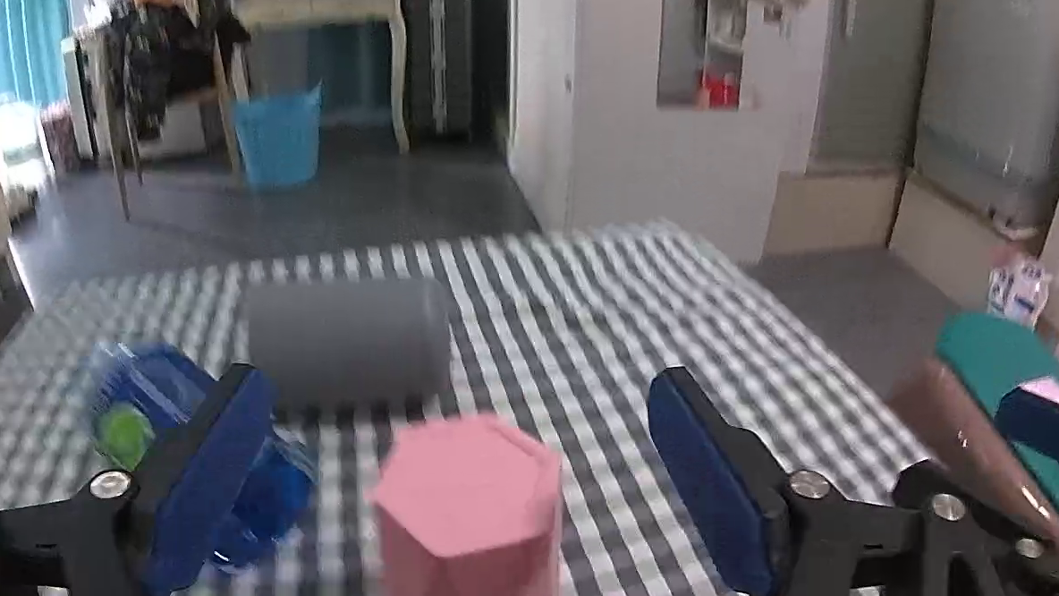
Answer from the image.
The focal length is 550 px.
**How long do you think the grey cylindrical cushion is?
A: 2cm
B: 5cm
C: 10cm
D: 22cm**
C: 10cm

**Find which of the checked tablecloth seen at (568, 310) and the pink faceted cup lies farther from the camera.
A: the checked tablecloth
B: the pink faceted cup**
A: the checked tablecloth

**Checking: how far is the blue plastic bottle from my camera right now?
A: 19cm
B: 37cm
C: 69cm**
A: 19cm

